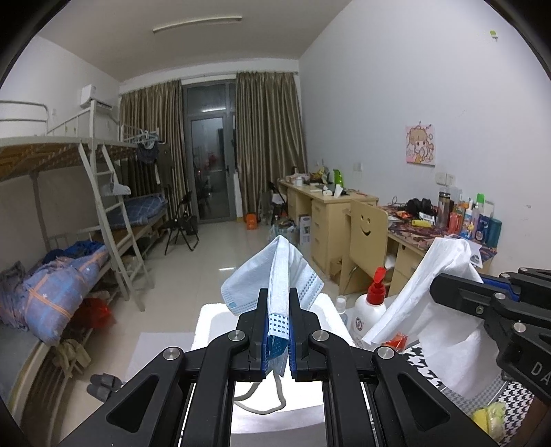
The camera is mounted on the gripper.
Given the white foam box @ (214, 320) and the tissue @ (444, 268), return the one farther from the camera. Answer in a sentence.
Between the white foam box @ (214, 320) and the tissue @ (444, 268), the more distant from the lens is the white foam box.
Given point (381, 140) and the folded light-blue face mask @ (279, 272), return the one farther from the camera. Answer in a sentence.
Between point (381, 140) and the folded light-blue face mask @ (279, 272), the more distant from the lens is point (381, 140).
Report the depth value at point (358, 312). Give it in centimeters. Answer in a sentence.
From where the picture was taken, point (358, 312) is about 29.9 cm away.
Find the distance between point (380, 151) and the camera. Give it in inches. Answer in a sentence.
The estimated depth of point (380, 151) from the camera is 65.4 in.
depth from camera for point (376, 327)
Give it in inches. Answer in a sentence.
The depth of point (376, 327) is 4.6 in.
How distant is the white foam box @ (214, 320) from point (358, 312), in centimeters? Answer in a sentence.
The real-world distance between point (358, 312) and the white foam box @ (214, 320) is approximately 21.3 cm.
